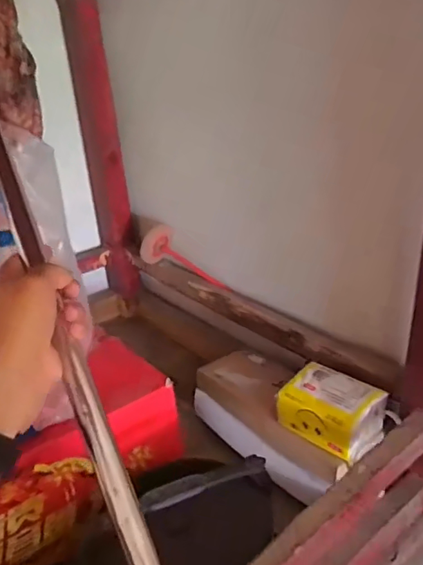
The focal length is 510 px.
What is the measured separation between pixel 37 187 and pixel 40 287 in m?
0.39

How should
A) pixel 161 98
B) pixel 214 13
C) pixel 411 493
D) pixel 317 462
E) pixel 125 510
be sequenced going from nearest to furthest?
pixel 125 510 → pixel 411 493 → pixel 317 462 → pixel 214 13 → pixel 161 98

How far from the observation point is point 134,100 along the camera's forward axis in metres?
1.11

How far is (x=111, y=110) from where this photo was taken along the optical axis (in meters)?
1.15

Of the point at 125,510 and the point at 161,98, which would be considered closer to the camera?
the point at 125,510

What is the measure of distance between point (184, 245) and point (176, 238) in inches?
0.97

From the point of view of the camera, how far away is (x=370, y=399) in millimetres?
662

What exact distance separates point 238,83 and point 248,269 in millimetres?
345

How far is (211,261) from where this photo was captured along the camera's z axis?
106.6cm

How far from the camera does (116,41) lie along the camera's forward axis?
108.0 cm

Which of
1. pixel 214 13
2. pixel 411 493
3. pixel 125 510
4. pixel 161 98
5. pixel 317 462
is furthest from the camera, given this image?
pixel 161 98

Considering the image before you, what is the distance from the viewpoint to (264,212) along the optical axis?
38.25 inches

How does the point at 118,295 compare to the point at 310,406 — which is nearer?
the point at 310,406

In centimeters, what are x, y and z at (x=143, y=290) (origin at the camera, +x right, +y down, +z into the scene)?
(-16.6, 2.0, 127.2)

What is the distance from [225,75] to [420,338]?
634mm

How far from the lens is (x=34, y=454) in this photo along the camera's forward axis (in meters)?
0.61

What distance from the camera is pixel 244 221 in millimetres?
1004

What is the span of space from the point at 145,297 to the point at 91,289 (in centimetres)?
14.8

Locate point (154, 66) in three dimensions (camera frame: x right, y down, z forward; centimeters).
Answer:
(-11.4, -43.3, 105.7)

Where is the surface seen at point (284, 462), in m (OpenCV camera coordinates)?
(0.110, 0.272, 0.751)

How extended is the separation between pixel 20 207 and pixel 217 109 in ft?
2.06

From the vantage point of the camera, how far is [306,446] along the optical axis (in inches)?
28.75
